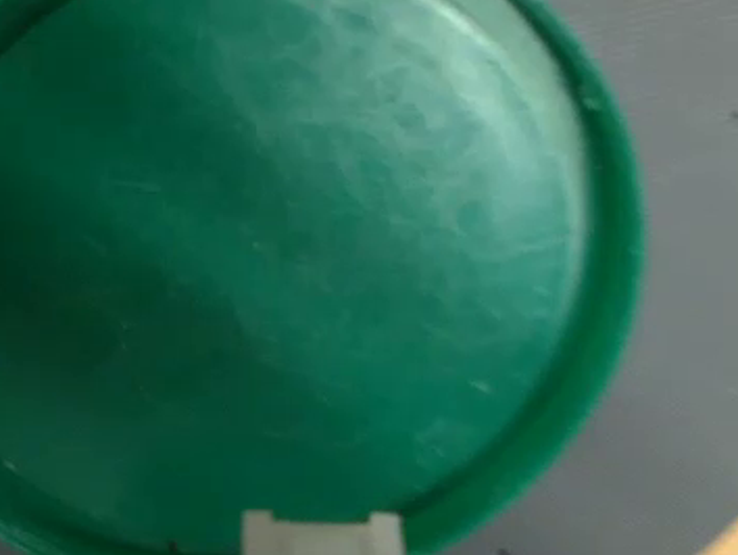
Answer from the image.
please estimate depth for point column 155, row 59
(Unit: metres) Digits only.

0.135

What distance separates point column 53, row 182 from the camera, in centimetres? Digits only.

14.0

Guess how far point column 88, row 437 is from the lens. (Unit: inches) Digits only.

6.1

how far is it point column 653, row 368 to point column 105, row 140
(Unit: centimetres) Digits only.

7.7

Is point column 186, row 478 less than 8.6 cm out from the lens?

no

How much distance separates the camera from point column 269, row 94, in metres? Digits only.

0.139

